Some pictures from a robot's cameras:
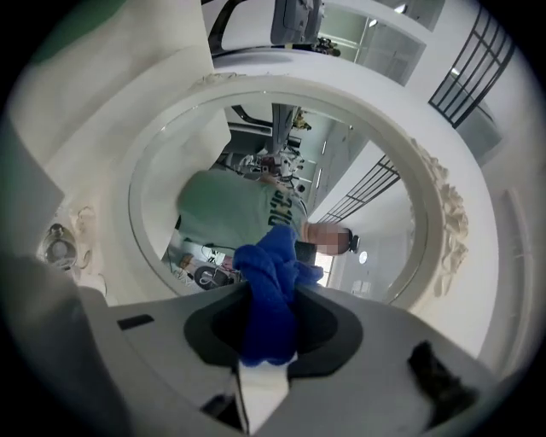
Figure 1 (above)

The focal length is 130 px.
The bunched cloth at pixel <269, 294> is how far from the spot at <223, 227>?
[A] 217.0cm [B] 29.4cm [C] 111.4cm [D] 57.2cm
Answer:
D
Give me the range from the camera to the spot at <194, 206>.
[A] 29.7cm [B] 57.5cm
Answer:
B
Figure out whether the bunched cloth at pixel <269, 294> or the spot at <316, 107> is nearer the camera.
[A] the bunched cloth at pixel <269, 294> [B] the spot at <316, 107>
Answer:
A
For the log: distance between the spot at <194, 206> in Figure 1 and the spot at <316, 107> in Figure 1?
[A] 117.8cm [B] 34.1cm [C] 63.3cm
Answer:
C
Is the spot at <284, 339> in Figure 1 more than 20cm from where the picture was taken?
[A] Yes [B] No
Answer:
B
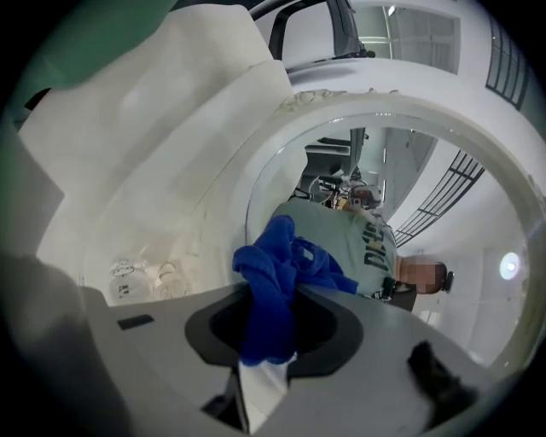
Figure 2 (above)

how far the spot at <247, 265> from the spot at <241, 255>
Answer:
1.0cm
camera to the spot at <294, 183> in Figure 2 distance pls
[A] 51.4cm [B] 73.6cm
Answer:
B
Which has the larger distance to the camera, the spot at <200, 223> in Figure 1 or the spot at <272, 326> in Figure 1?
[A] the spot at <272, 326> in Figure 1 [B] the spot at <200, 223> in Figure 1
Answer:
B
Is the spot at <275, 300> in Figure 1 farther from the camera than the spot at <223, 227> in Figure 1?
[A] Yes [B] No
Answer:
B
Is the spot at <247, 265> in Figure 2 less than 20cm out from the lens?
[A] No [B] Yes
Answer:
B
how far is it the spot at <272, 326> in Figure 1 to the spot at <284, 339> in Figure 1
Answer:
1.2cm
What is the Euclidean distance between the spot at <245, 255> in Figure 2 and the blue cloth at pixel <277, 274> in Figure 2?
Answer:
2.9cm
